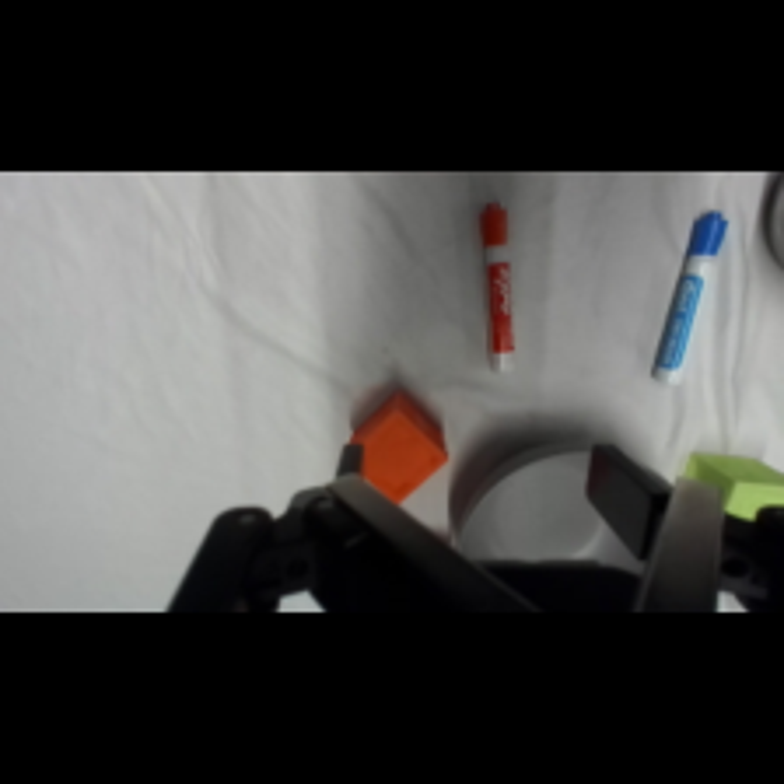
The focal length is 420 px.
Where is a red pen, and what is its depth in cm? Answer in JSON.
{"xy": [495, 218], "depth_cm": 30.6}
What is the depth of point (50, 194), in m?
0.319
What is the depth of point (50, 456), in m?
0.375
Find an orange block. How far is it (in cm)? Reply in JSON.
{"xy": [400, 446], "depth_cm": 31.4}
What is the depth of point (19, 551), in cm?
40.3
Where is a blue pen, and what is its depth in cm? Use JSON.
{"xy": [708, 232], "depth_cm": 30.7}
